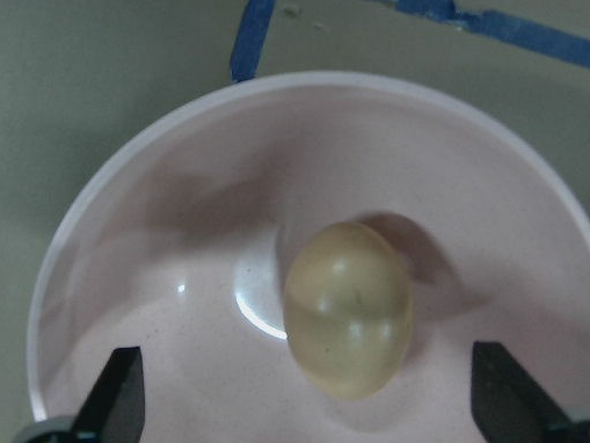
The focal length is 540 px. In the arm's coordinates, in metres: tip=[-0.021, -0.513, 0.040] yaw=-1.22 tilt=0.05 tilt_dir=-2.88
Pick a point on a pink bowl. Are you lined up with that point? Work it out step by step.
Pink bowl: at (118, 234)
Where the gripper would land: (301, 347)
Gap right in the picture ≈ -0.055 m
Gap up in the picture ≈ 0.037 m
Picture right, in the arm's axes = (cos(yaw), sin(yaw)) = (cos(-1.22), sin(-1.22)) = (0.344, -0.939)
Picture up, in the arm's axes = (-sin(yaw), cos(yaw)) = (0.939, 0.344)
Move = gap right × picture right + gap up × picture up = -0.055 × (0.344, -0.939) + 0.037 × (0.939, 0.344) = (0.016, 0.064) m
Target = tip + move = (-0.021, -0.513) + (0.016, 0.064) = (-0.005, -0.449) m
Length of the move = √(0.016² + 0.064²) = 0.066 m
Lined up (within 0.02 m)? 0.066 ≥ 0.02, so no
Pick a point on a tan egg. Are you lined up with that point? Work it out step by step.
Tan egg: at (347, 305)
Where the gripper would land: (301, 347)
Gap right in the picture ≈ 0.014 m
Gap up in the picture ≈ 0.015 m
Picture right, in the arm's axes = (cos(yaw), sin(yaw)) = (cos(-1.22), sin(-1.22)) = (0.344, -0.939)
Picture up, in the arm's axes = (-sin(yaw), cos(yaw)) = (0.939, 0.344)
Move = gap right × picture right + gap up × picture up = 0.014 × (0.344, -0.939) + 0.015 × (0.939, 0.344) = (0.019, -0.008) m
Target = tip + move = (-0.021, -0.513) + (0.019, -0.008) = (-0.002, -0.521) m
Length of the move = √(0.019² + (-0.008)²) = 0.021 m
Lined up (within 0.02 m)? 0.021 ≥ 0.02, so no
